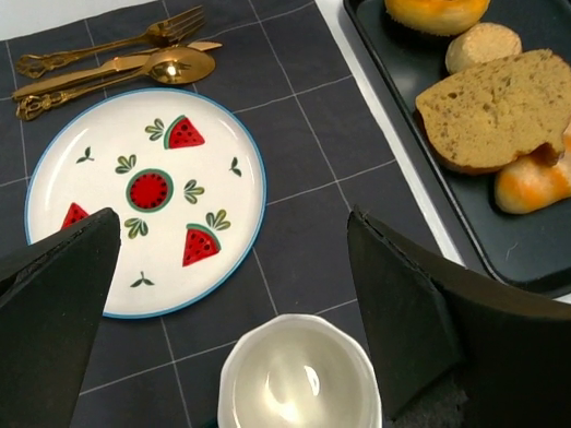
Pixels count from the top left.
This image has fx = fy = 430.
tool tip to the tray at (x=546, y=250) = 313 mm
tool tip to the gold cutlery at (x=165, y=34) = 334 mm
the plate at (x=165, y=157) L-R distance from jaws = left 73 mm
gripper lateral delta to the bread at (x=504, y=108) = right 209 mm
approach-axis distance from fingertips to the bread at (x=504, y=108) = 175 mm
